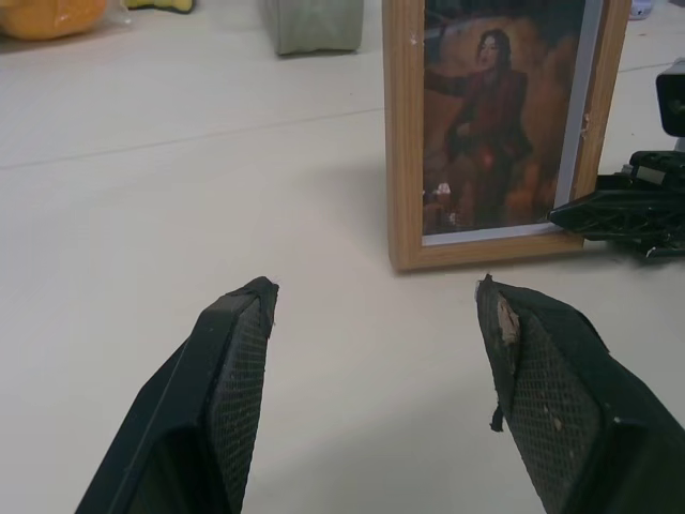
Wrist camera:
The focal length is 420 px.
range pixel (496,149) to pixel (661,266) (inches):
5
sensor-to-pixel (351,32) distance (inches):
20
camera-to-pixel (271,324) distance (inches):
4
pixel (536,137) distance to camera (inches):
9
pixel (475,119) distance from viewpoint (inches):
9
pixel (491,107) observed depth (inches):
9
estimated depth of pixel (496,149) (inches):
9
